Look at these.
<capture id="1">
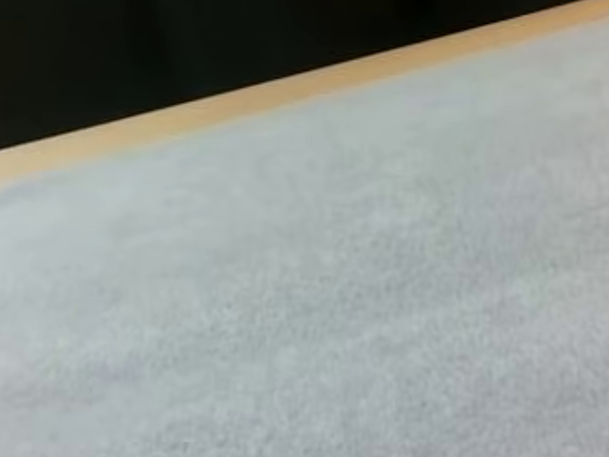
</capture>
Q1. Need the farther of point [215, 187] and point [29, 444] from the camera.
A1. point [215, 187]

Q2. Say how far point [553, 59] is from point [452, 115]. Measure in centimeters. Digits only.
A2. 6.7

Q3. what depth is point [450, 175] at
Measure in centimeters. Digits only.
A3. 53.7

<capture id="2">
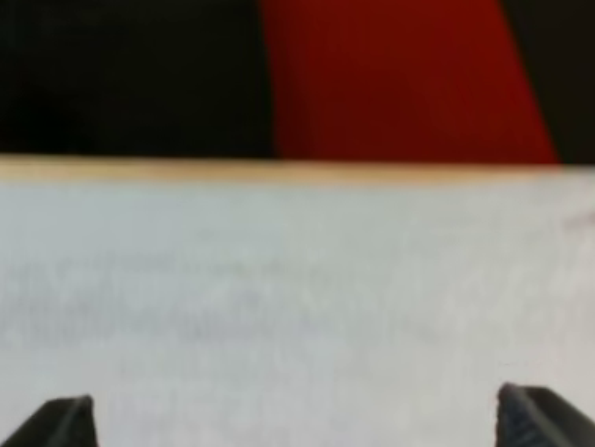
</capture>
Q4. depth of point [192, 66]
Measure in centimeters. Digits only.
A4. 83.8

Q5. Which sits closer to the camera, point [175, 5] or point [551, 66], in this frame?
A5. point [175, 5]

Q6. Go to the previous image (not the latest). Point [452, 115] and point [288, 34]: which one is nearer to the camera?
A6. point [452, 115]

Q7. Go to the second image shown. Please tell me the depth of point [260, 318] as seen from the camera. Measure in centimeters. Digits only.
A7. 59.9

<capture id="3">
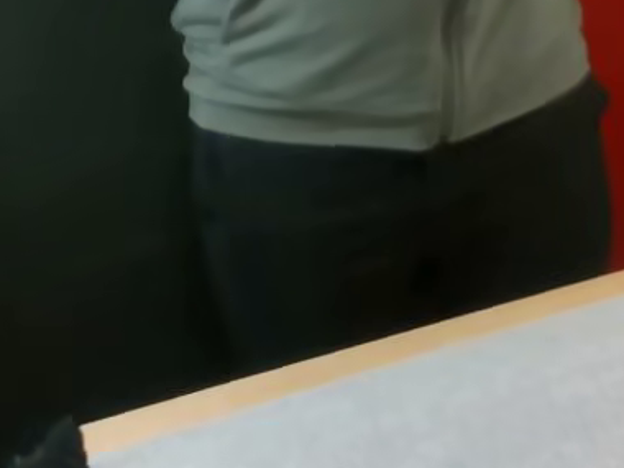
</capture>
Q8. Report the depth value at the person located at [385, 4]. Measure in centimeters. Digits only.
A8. 71.2

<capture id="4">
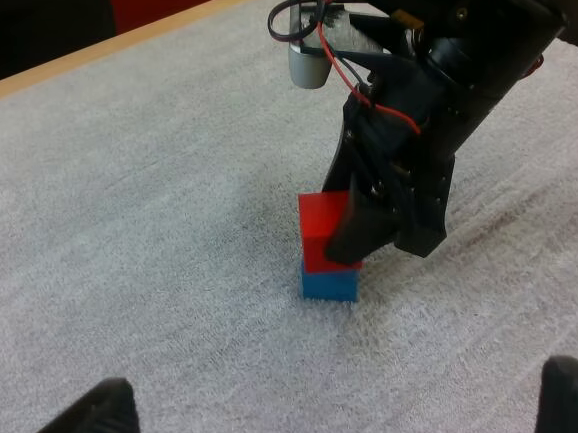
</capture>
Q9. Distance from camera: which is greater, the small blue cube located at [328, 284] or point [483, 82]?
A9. small blue cube located at [328, 284]

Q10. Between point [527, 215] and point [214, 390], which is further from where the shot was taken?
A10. point [527, 215]

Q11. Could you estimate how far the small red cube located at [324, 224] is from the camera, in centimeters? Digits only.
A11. 35.1

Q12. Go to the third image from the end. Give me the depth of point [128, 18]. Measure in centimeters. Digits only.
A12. 80.8

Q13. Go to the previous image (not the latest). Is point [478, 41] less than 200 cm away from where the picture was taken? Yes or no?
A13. yes

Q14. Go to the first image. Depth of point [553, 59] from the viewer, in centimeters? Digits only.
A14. 59.8

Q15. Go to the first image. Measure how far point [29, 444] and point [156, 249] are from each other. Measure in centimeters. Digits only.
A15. 12.2

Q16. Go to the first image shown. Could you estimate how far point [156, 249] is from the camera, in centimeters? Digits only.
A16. 54.6

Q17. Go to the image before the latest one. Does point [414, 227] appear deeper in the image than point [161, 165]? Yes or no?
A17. no

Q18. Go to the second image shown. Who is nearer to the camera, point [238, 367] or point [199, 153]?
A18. point [238, 367]

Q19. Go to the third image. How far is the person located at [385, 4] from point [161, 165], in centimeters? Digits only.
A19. 32.7

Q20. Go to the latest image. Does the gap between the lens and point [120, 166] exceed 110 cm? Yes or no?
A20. no

